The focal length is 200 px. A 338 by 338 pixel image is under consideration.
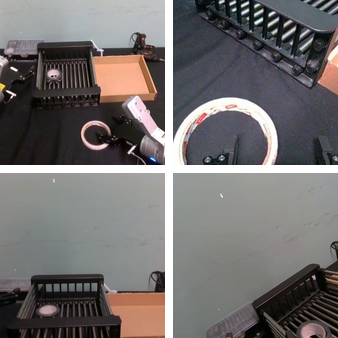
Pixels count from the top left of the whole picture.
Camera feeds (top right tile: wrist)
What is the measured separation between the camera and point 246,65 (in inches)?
9.89

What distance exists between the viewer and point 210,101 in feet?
0.680

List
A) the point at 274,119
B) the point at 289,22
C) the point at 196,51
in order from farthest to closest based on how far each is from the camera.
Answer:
the point at 289,22
the point at 196,51
the point at 274,119

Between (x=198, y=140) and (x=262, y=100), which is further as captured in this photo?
(x=262, y=100)

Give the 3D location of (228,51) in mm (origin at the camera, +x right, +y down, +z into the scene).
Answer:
(-36, -41, 268)

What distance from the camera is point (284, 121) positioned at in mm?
201

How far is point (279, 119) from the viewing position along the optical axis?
0.203m

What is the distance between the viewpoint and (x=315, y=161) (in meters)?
0.175

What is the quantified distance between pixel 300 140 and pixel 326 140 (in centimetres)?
2.5

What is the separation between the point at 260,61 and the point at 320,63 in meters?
0.084

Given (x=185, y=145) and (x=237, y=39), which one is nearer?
(x=185, y=145)

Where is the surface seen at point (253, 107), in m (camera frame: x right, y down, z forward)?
(-0.002, 0.025, 0.198)

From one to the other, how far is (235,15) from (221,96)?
0.135 metres

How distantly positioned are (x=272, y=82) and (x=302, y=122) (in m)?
0.060

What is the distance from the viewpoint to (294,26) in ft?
0.932

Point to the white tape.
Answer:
(225, 144)

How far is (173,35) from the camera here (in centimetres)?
28.8

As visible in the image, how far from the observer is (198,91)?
0.225 m
